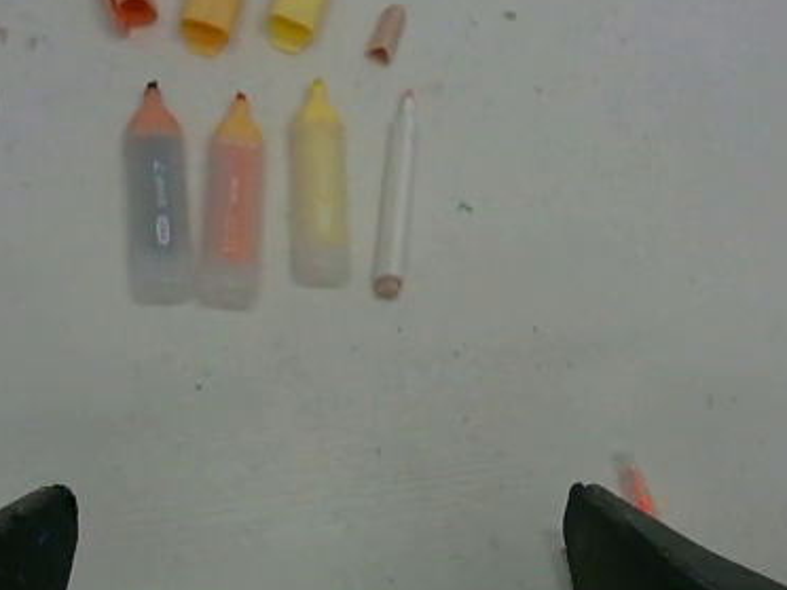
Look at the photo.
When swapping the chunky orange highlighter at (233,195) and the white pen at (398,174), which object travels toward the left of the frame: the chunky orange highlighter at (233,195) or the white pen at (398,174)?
the white pen
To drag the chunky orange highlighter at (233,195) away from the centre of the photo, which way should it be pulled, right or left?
left
